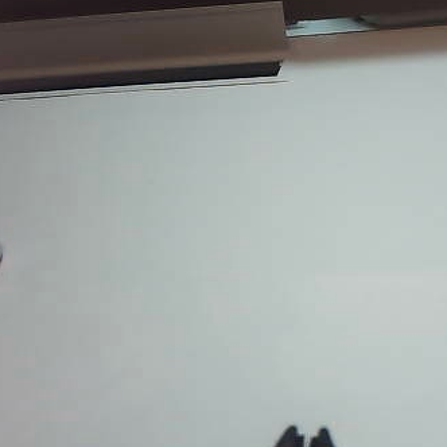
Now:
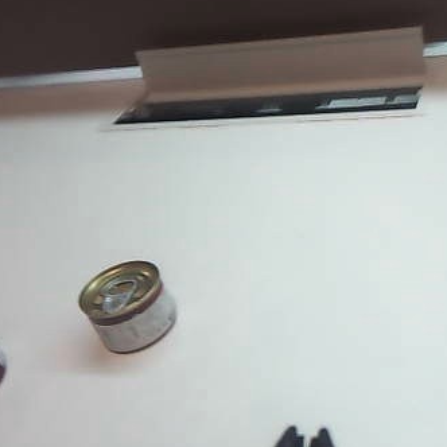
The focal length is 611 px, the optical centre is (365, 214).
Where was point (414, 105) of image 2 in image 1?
[274, 73]
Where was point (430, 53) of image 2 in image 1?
[292, 33]
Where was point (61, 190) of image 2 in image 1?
out of view
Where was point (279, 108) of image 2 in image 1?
[135, 79]
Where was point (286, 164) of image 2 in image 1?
[138, 125]
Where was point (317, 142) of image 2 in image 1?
[173, 105]
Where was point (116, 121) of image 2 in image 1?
out of view
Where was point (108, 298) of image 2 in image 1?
out of view
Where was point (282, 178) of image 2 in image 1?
[133, 136]
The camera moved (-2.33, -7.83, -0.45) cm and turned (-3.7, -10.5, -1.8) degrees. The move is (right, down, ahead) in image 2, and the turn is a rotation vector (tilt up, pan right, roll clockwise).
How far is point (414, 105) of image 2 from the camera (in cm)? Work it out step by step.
Same point in image 1: (274, 73)
Lens distortion: small
Without the rotation = (274, 73) rotated by (3.7, 10.5, 1.8) degrees = (391, 31)
Parallax in y = 31 - 105 = -74 px
Pixels from centre = 31 - 214 = -183 px
Depth = (focal length · move down - pixels from centre · move ahead) / parallax = (611 · (-7.83) - (-183) · (-0.45)) / (-74) = (-4784.13 - 82.35) / (-74) = -4866.48 / (-74) = 65.8 cm
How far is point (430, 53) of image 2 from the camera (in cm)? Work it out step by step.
Same point in image 1: (292, 33)
Lens distortion: small
Without the rotation = (292, 33) rotated by (3.7, 10.5, 1.8) degrees = (410, -11)
Parallax in y = -11 - 53 = -64 px
Pixels from centre = -11 - 214 = -225 px
Depth = (focal length · move down - pixels from centre · move ahead) / parallax = (611 · (-7.83) - (-225) · (-0.45)) / (-64) = (-4784.13 - 101.25) / (-64) = -4885.38 / (-64) = 76.3 cm
